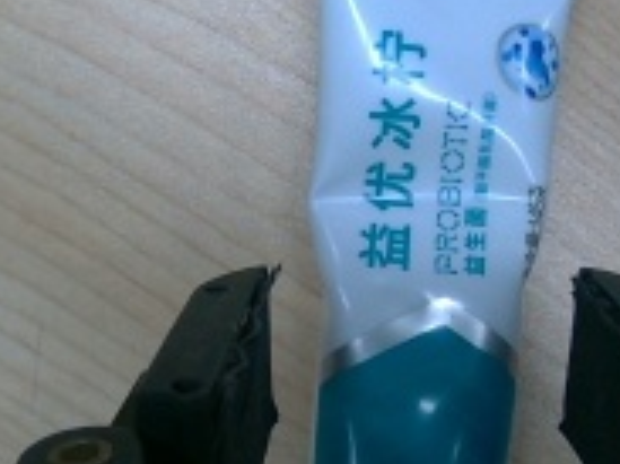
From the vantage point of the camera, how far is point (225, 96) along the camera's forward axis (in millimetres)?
136

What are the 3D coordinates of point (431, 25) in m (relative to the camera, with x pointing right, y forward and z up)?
(0.020, 0.119, 0.033)

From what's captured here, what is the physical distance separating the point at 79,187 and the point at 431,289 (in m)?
0.067

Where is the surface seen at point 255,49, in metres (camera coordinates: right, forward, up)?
(-0.009, 0.136, 0.033)

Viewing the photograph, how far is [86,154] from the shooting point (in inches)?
5.42

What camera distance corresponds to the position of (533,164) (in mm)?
119

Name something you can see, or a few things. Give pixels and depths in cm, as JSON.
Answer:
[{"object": "toothpaste tube", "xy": [428, 248], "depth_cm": 11.7}]

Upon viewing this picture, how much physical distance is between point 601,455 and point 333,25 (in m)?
0.076

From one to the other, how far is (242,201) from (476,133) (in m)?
0.044

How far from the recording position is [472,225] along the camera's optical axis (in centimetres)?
11.8

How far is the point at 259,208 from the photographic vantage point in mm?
136

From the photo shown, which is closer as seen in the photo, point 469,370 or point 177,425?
point 177,425

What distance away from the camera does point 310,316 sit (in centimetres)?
13.6

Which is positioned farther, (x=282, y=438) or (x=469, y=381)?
(x=282, y=438)

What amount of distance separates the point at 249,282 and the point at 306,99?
5.2 cm

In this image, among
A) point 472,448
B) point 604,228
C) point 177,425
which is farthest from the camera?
point 604,228

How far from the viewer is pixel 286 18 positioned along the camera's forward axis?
13.6 centimetres

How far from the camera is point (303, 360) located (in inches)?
5.34
